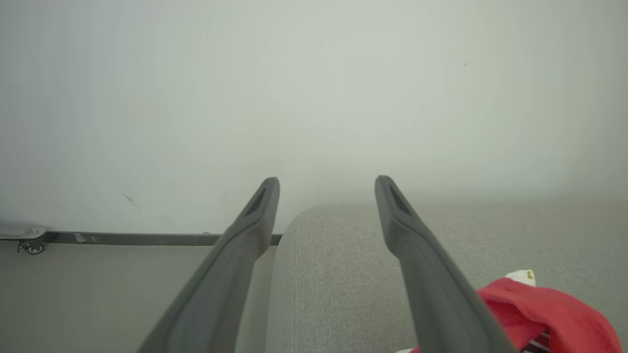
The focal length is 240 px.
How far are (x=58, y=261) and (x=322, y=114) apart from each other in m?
0.93

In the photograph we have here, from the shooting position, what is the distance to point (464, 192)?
0.80 meters

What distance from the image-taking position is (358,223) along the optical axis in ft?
1.41

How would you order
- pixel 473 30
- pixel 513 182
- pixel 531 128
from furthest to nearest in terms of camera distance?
pixel 513 182 → pixel 531 128 → pixel 473 30

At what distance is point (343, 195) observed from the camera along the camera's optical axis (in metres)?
0.78

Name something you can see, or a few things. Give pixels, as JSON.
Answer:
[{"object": "caster", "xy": [33, 247]}]

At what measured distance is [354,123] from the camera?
652 millimetres

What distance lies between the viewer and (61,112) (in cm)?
58.9

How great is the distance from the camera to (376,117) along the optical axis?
0.64 metres

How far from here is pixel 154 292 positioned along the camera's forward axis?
0.69 meters

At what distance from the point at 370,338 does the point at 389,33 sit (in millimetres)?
593

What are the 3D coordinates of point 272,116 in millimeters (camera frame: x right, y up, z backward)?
(-113, 206, -628)

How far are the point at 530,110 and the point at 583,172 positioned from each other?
370 millimetres

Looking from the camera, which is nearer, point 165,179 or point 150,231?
point 165,179

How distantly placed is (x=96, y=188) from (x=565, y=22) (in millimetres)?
1302

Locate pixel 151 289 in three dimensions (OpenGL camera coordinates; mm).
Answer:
(-476, -272, -696)

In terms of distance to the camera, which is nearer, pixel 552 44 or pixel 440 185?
pixel 552 44

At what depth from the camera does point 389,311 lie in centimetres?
29.0
